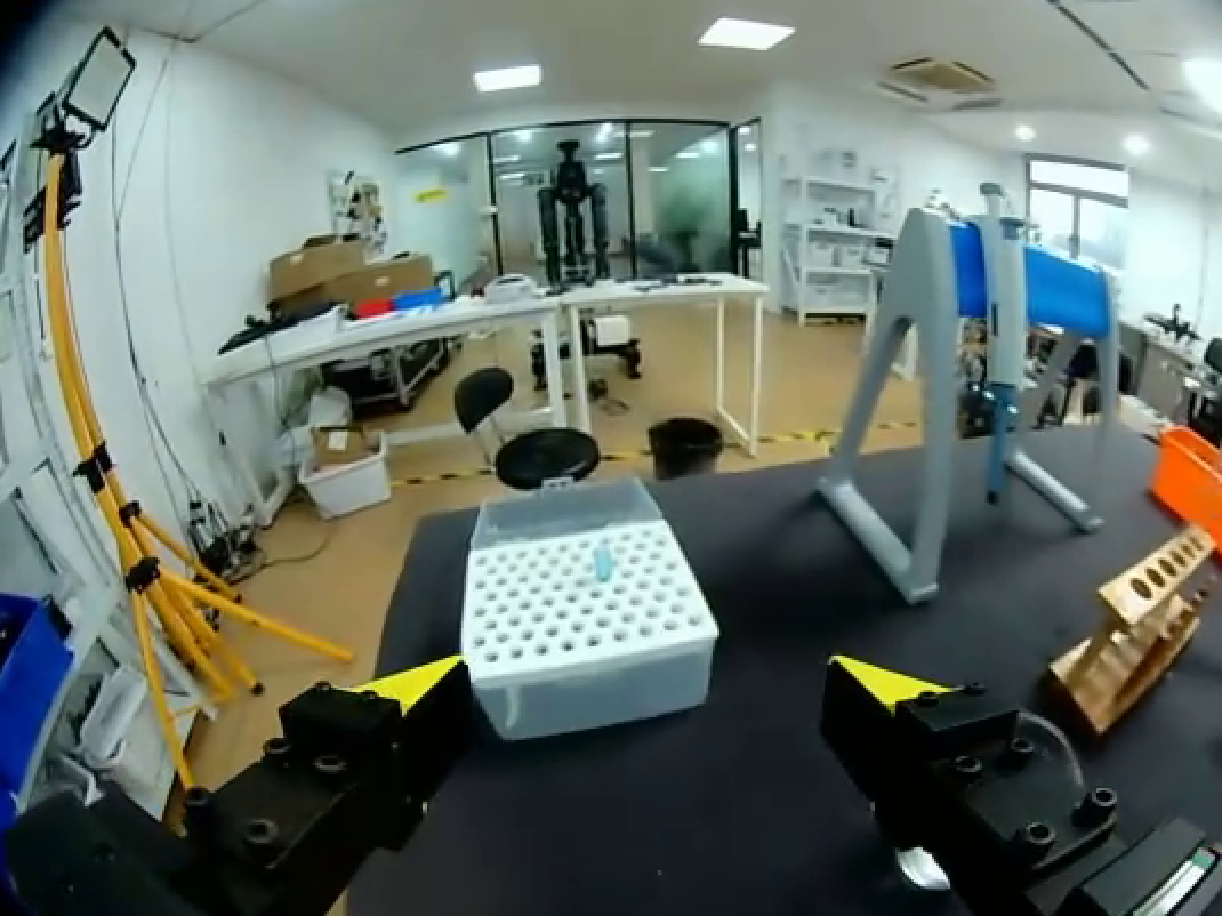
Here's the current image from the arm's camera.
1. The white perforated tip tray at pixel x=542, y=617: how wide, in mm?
129 mm.
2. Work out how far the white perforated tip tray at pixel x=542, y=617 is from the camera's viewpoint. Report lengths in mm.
246 mm.
